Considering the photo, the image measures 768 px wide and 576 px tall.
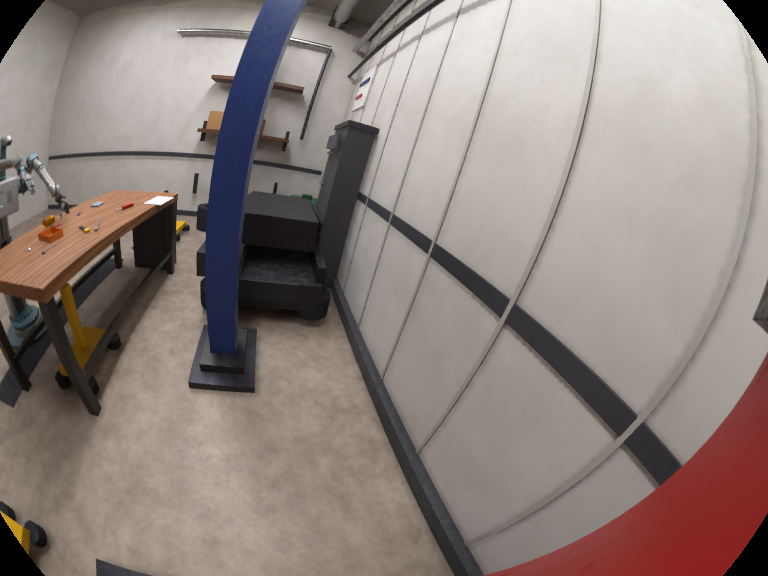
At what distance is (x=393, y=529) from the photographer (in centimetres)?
94.2

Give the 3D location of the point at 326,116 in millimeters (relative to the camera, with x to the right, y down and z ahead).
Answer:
(-984, -2934, 3871)

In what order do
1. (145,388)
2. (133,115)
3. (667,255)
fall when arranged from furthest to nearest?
(133,115) → (145,388) → (667,255)

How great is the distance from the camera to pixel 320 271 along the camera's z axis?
2.088 metres

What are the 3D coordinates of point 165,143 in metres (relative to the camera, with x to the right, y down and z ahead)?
(-3.723, -2.462, 3.015)

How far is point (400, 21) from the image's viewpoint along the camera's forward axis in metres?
2.167

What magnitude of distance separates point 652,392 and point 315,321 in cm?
237.1

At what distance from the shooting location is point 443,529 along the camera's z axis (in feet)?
2.910

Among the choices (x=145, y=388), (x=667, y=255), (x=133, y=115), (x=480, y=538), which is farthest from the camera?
(x=133, y=115)

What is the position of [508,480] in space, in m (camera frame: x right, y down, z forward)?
(0.469, 0.725, 0.751)

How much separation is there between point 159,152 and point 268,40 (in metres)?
4.170

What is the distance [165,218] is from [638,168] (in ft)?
10.866

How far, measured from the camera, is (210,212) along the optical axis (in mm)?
1093

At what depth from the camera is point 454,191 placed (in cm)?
125.2

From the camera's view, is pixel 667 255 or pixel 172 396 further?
pixel 172 396

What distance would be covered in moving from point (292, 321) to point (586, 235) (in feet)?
7.241

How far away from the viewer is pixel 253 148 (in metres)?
1.072

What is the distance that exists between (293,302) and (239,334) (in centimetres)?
52.0

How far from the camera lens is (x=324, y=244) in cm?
273.6

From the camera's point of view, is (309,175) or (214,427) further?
(309,175)

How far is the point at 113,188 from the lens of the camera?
2872 mm

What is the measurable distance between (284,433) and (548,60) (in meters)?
2.246

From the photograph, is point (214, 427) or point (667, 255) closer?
point (667, 255)
